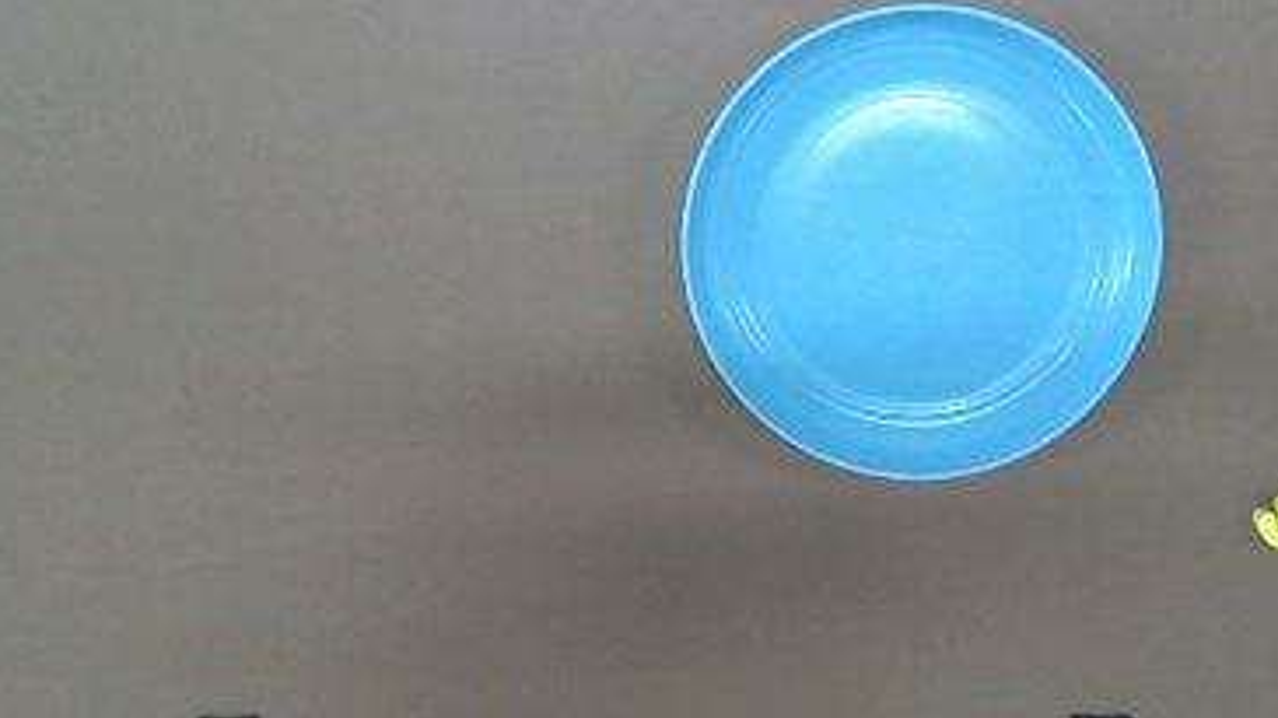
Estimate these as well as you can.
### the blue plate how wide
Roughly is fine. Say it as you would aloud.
Twenty centimetres.

